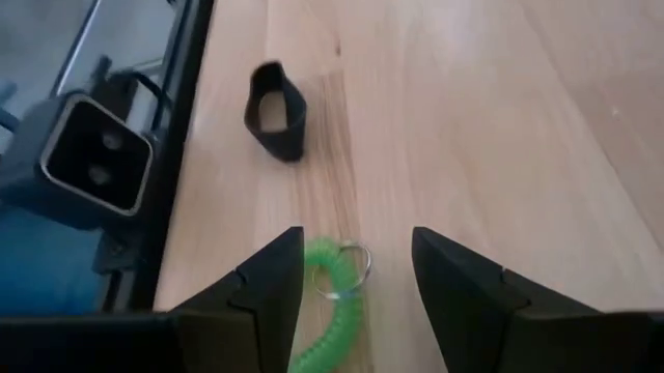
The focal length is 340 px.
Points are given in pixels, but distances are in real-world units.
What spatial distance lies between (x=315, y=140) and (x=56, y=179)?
0.10m

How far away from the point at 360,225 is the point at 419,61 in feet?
0.30

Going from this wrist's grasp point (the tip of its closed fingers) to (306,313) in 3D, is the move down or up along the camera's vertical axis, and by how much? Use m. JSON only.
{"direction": "down", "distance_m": 0.029}

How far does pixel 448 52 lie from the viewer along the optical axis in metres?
0.17

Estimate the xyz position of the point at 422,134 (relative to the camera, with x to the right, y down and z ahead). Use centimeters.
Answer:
(4.1, -2.2, 14.8)

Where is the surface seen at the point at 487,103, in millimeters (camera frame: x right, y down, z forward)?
(68, -36, 147)

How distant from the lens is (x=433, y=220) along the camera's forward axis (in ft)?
0.42

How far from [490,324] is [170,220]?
0.15 meters

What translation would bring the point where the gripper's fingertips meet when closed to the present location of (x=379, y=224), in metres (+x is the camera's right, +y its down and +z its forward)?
(0.009, -0.003, 0.025)

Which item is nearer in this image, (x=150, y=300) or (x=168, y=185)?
(x=150, y=300)

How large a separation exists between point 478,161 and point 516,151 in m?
0.01

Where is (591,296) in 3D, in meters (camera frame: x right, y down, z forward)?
(0.081, 0.035, 0.103)

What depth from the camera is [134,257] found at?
0.15m

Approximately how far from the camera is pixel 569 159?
0.12 m

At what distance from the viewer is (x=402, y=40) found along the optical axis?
0.590 ft

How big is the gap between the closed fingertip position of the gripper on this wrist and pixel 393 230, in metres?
0.03

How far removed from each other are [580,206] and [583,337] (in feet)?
0.29

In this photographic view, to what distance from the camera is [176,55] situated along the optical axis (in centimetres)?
23.0

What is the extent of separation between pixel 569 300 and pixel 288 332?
61 mm

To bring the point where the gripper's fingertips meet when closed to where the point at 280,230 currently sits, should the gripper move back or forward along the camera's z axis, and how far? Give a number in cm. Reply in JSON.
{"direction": "forward", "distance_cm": 3.6}

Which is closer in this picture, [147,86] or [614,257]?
[614,257]

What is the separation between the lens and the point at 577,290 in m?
0.10

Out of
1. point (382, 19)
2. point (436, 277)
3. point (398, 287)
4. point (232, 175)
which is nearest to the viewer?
point (436, 277)

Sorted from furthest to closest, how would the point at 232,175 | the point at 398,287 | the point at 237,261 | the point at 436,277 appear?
1. the point at 232,175
2. the point at 237,261
3. the point at 398,287
4. the point at 436,277

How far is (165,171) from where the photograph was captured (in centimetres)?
17.2

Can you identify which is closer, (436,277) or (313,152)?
(436,277)

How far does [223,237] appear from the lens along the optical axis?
15.2cm
